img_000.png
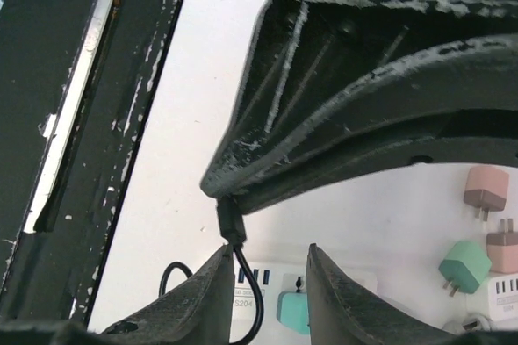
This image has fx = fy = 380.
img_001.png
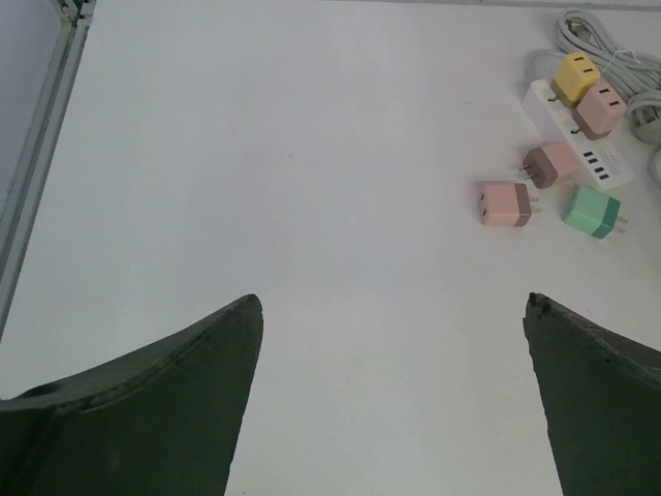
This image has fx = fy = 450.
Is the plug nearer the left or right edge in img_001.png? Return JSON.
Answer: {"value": "right"}
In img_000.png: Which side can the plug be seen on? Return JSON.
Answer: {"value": "right"}
